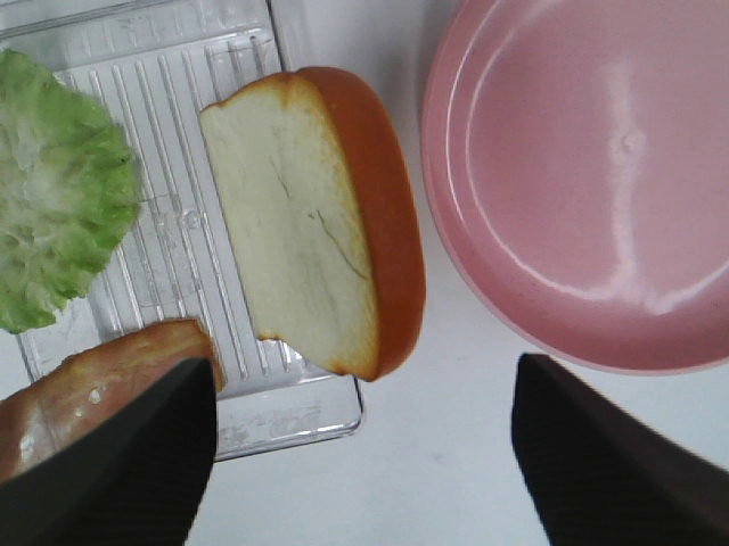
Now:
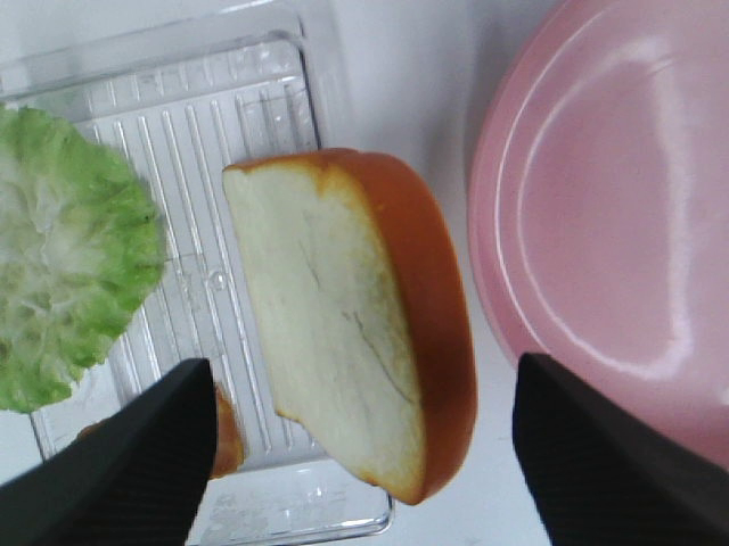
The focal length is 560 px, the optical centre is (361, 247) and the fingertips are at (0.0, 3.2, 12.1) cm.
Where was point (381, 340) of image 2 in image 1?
[339, 228]
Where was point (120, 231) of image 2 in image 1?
[97, 172]
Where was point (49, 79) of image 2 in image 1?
[24, 23]
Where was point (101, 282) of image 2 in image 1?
[80, 221]
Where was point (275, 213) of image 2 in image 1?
[246, 138]
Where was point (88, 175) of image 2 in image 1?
[66, 119]
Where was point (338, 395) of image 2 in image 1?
[309, 296]
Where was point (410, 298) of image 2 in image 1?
[360, 182]
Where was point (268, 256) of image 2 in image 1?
[244, 184]
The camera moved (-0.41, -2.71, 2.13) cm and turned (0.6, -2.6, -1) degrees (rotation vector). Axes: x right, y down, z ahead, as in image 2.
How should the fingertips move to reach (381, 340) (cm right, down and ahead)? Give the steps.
In image 1: (339, 228)
Lens distortion: small
Without the rotation = (339, 228) rotated by (-0.6, 2.6, 1) degrees = (365, 234)
Shift in y = 234 - 340 = -106 px
Pixels from centre = 234 - 247 = -13 px
Depth = (focal length × move down - pixels from centre × move ahead) / shift = (560 × (-2.71) - (-13) × 2.13) / (-106) = (-1517.6 - (-27.69)) / (-106) = -1489.91 / (-106) = 14.1 cm
Right of the camera = (x - centre x) × depth / focal length = (381 - 361) × 14.1 / 560 = 0.5 cm
Down from the camera = (y - centre y) × depth / focal length = (340 - 247) × 14.1 / 560 = 2.3 cm
From the fingertips = (right, down, depth) - fingertips = (0.5, 2.3, 14.1) - (0.0, 3.2, 12.1) = (0.5, -0.9, 2.0) cm
Between the fingers? no
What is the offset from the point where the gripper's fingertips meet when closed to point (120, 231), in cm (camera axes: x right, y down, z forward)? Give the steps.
In image 1: (97, 172)
Lens distortion: small
Without the rotation = (97, 172) rotated by (-0.6, 2.6, 1) degrees = (129, 175)
Shift in y = 175 - 231 = -56 px
Pixels from centre = 175 - 247 = -72 px
Depth = (focal length × move down - pixels from centre × move ahead) / shift = (560 × (-2.71) - (-72) × 2.13) / (-56) = (-1517.6 - (-153.36)) / (-56) = -1364.24 / (-56) = 24.4 cm
Right of the camera = (x - centre x) × depth / focal length = (120 - 361) × 24.4 / 560 = -10.5 cm
Down from the camera = (y - centre y) × depth / focal length = (231 - 247) × 24.4 / 560 = -0.7 cm
From the fingertips = (right, down, depth) - fingertips = (-10.5, -0.7, 24.4) - (0.0, 3.2, 12.1) = (-10.5, -3.9, 12.3) cm
Between the fingers? no
